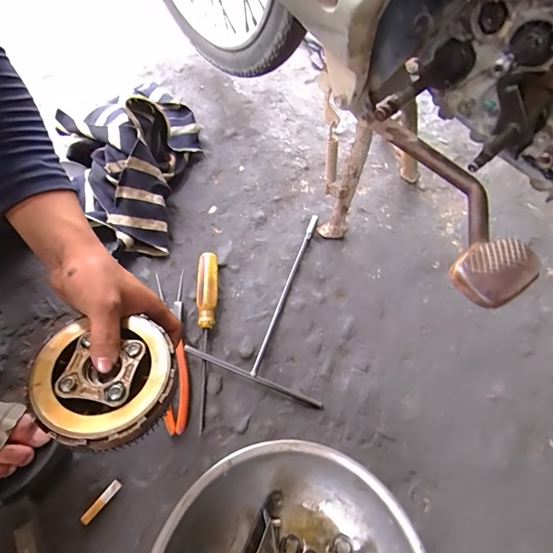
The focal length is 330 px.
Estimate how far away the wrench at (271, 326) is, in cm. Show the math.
Edges: (316, 215), (317, 409)
Real size across the view: about 29.6 cm
Size in the image = sqrt((317 - 316)^2 + (409 - 215)^2) = 194 px
Distance from the camera = focal length * real size / size in the image = 330 * 29.6 / 194 = 50.4 cm
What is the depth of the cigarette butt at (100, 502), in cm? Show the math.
Edges: (120, 481), (81, 524)
Real size across the view: about 6.6 cm
Size in the image = sqrt((120 - 81)^2 + (524 - 481)^2) = 58 px
Distance from the camera = focal length * real size / size in the image = 330 * 6.6 / 58 = 37.6 cm
